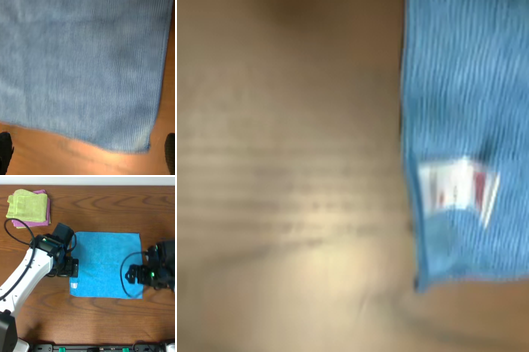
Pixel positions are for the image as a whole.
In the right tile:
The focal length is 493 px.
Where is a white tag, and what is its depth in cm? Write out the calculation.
Pixel: (454, 191)
Endpoints: (418, 180), (496, 195)
Apparent span = √((496 − 418)² + (195 − 180)²) = 79 px
Real span ≈ 3.4 cm
Distance from the camera = focal length × real span ÷ apparent span = 493 × 3.4 ÷ 79 = 21.2 cm
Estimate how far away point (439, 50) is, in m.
0.18
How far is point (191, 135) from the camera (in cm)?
18.7
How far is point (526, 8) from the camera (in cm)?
17.5
